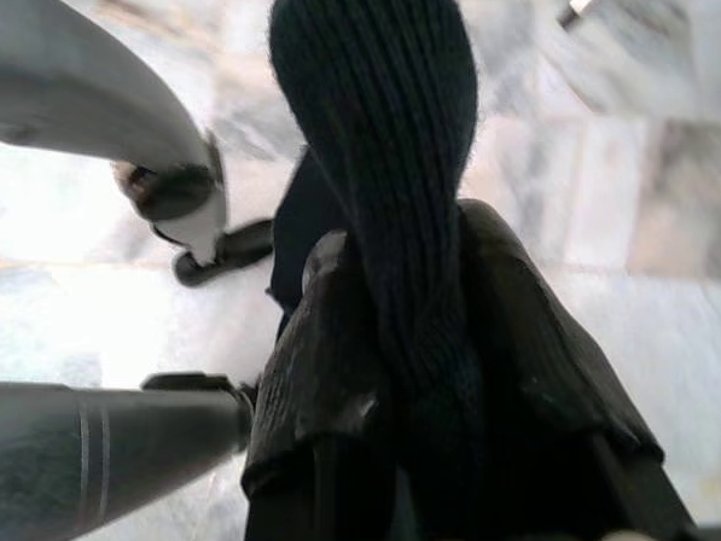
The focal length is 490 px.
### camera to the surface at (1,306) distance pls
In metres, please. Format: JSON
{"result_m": 0.743}

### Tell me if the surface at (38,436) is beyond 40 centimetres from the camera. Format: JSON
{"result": false}

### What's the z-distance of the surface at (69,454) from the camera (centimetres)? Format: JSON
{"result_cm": 24.9}

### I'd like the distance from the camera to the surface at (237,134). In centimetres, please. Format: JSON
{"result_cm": 79.2}

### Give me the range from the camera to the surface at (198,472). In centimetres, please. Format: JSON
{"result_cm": 35.3}

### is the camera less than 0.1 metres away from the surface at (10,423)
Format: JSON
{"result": false}

